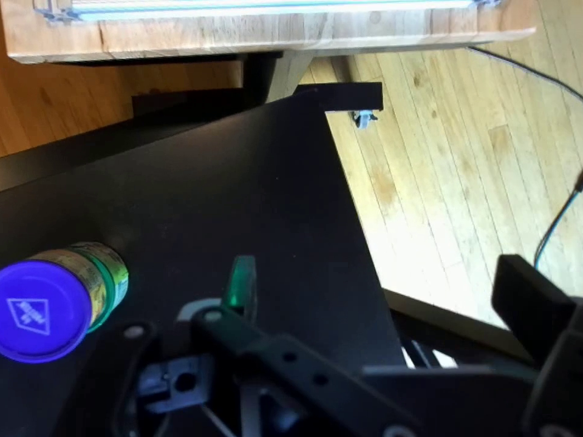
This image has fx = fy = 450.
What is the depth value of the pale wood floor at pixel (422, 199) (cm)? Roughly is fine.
Estimated at 133 cm.
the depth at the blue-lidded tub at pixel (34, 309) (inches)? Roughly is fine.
The blue-lidded tub at pixel (34, 309) sits about 15 in away.
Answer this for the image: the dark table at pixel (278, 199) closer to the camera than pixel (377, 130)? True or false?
True
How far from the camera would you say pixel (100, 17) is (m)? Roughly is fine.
Roughly 0.48 m.
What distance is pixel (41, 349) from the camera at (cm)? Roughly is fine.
Approximately 37 cm.
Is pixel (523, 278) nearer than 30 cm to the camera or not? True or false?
True
